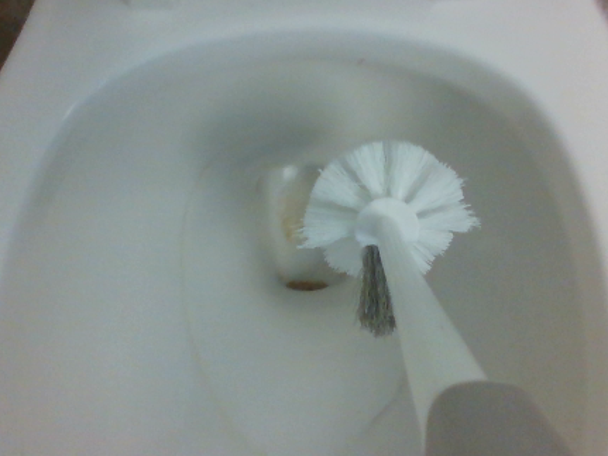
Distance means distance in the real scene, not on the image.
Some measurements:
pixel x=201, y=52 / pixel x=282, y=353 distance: 0.256 m.
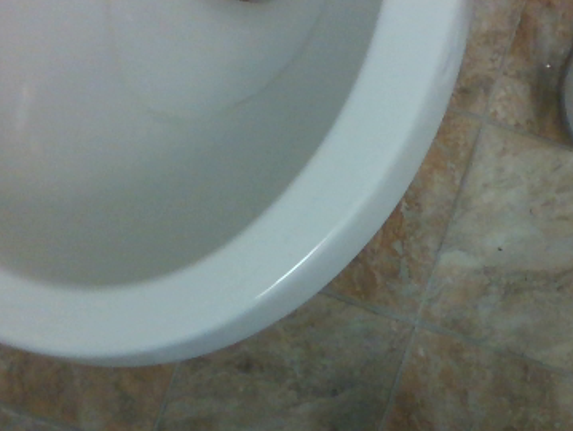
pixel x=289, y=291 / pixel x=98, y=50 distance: 0.283 m.
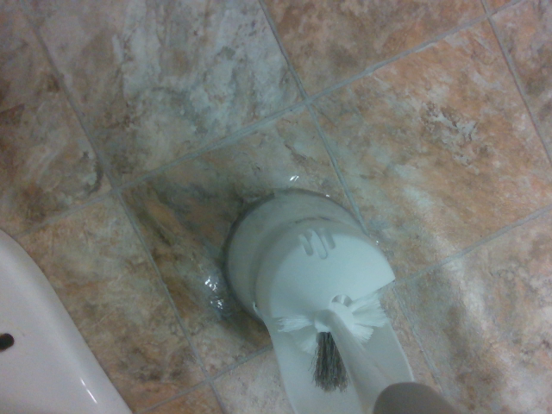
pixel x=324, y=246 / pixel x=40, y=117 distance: 0.287 m.
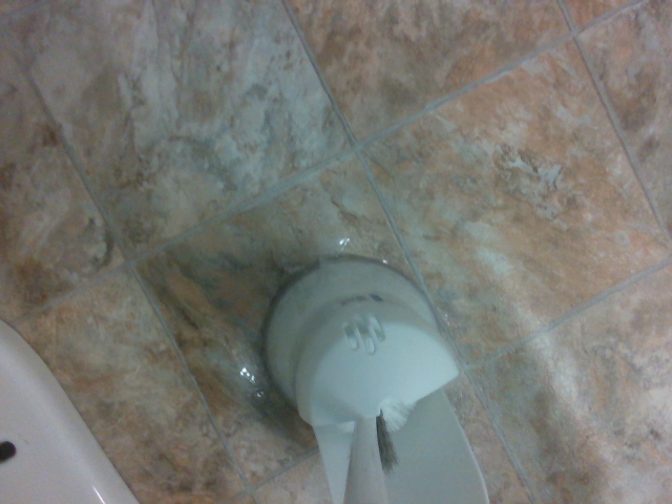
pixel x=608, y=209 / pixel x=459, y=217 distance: 0.123 m.
